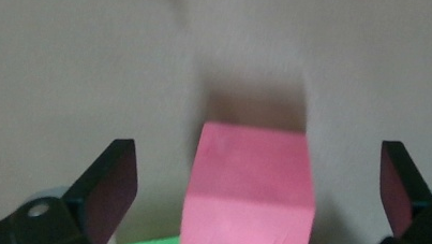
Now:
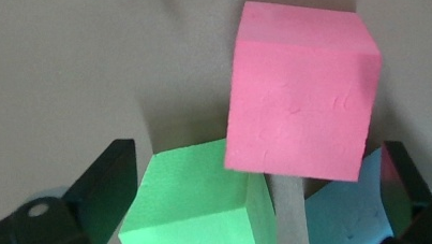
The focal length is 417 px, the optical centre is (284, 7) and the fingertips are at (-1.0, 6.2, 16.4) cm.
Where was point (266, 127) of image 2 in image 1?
out of view
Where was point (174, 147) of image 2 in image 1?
[135, 242]
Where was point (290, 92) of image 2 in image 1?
[233, 237]
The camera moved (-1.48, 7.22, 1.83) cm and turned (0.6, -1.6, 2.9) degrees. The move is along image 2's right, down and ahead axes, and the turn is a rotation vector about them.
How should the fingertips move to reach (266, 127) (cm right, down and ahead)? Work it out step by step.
Match in image 1: out of view, so can't triangulate
Depth: about 17.2 cm
Right of the camera = (x - centre x) * depth / focal length = (266 - 284) * 17.2 / 417 = -0.7 cm
Down from the camera = (y - centre y) * depth / focal length = (127 - 7) * 17.2 / 417 = 4.9 cm
From the fingertips = (right, down, depth) - fingertips = (-0.7, 4.9, 17.2) - (-1.0, 6.2, 16.4) = (0.3, -1.3, 0.8) cm
Would closing now pinch that exact spot? maybe
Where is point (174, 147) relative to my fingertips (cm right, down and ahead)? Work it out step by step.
Match in image 1: (135, 242)
Lens distortion: small
Corrected for the turn = (135, 242) rotated by (-0.6, 1.6, -2.9) degrees = (159, 253)
Parallax in y = 253 - 147 = 106 px
Pixels from centre = 253 - 7 = 246 px
Depth = (focal length * move down - pixels from centre * move ahead) / parallax = (417 * 7.22 - 246 * 1.83) / 106 = (3010.74 - 450.18) / 106 = 2560.56 / 106 = 24.2 cm
Right of the camera = (x - centre x) * depth / focal length = (174 - 284) * 24.2 / 417 = -6.4 cm
Down from the camera = (y - centre y) * depth / focal length = (147 - 7) * 24.2 / 417 = 8.1 cm
From the fingertips = (right, down, depth) - fingertips = (-6.4, 8.1, 24.2) - (-1.0, 6.2, 16.4) = (-5.4, 1.9, 7.8) cm
Would closing now pinch that exact spot? no
